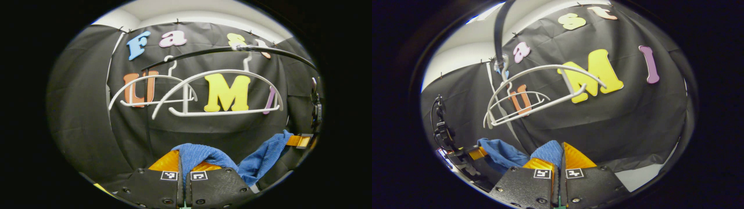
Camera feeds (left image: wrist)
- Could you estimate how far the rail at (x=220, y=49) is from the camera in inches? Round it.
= 6
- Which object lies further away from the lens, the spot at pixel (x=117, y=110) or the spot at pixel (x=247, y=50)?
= spot at pixel (x=117, y=110)
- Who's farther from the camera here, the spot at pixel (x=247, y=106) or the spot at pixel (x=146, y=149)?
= spot at pixel (x=146, y=149)
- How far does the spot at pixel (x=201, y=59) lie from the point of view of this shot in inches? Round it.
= 21
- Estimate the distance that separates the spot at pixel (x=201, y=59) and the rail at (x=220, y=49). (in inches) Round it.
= 16
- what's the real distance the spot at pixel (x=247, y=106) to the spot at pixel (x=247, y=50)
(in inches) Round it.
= 19
